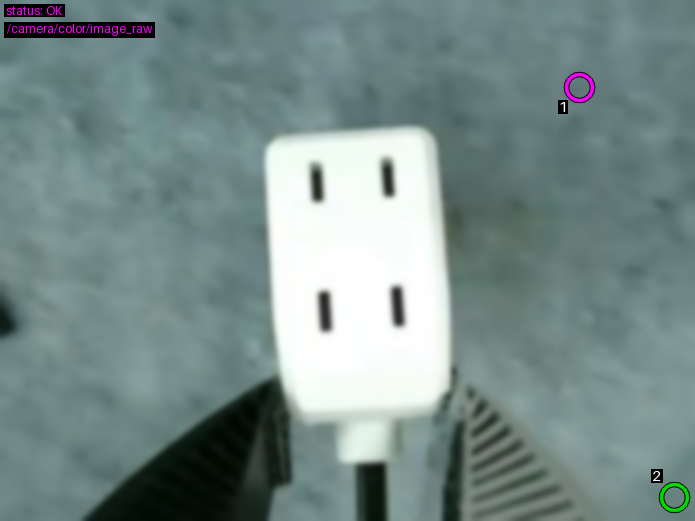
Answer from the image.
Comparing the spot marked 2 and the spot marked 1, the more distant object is the spot marked 2.
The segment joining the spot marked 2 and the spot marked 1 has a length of 112 millimeters.
